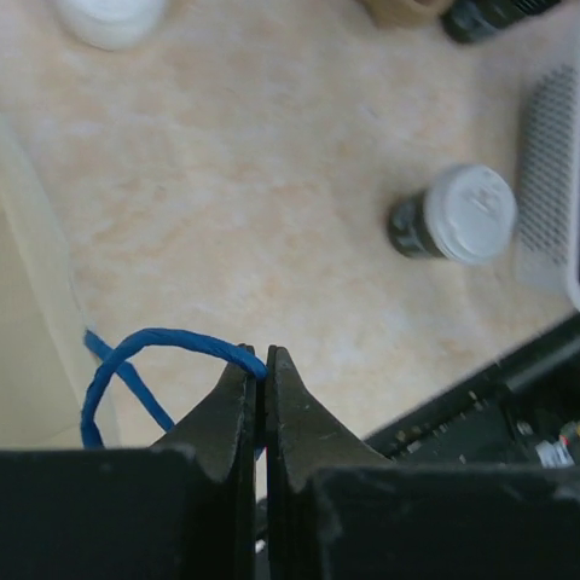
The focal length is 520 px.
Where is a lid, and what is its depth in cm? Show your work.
Position in the image: (473, 206)
Opposite edges: (470, 166), (470, 262)
Size in the image = 262 − 166 = 96 px
Real size ≈ 8.4 cm
Distance from the camera = focal length × real size ÷ size in the image = 520 × 8.4 ÷ 96 = 45.5 cm
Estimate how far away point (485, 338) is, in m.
0.588
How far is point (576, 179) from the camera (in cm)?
50.5
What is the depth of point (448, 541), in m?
0.030
